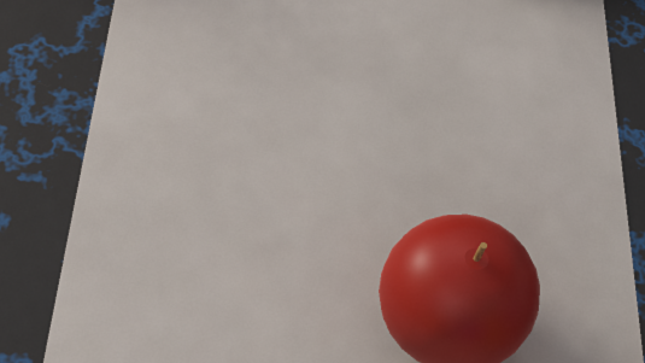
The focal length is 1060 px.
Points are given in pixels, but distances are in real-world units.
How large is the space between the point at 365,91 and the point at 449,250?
0.421ft

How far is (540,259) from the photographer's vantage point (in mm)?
460

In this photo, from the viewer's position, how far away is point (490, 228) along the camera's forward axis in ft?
1.321

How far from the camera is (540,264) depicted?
1.506 feet

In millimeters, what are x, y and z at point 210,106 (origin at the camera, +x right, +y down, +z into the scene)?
(-51, -34, 483)

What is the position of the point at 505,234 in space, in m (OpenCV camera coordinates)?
(0.069, 0.020, 0.404)

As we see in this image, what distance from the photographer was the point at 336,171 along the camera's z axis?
1.549 feet

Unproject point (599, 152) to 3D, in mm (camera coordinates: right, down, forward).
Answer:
(128, -13, 495)

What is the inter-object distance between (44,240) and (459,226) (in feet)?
0.562

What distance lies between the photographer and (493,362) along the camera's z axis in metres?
0.400

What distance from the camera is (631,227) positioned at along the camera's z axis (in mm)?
476

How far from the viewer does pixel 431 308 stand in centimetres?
38.7

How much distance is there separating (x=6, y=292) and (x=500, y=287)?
7.69 inches

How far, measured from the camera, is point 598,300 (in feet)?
1.486

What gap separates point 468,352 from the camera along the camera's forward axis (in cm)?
39.0
